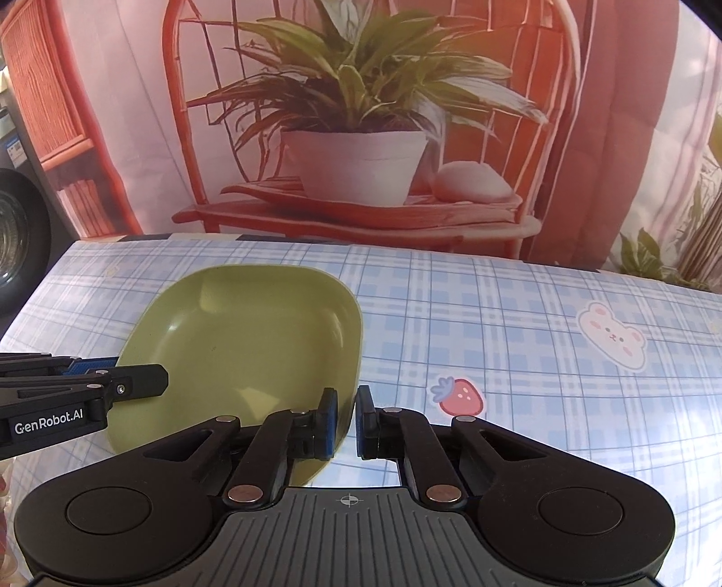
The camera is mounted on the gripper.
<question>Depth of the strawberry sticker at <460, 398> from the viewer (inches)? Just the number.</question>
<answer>7.2</answer>
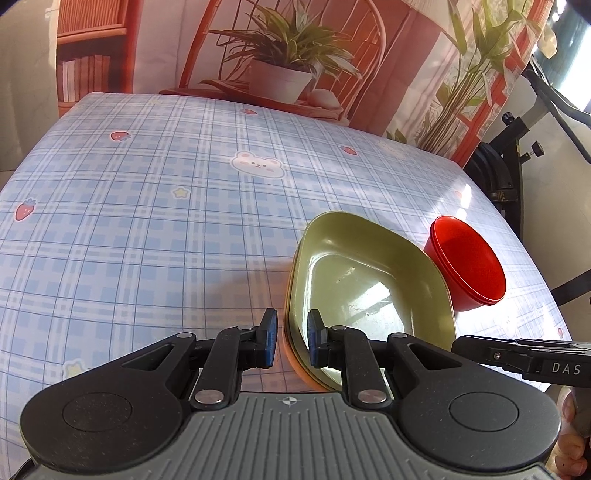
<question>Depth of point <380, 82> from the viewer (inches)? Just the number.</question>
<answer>20.4</answer>
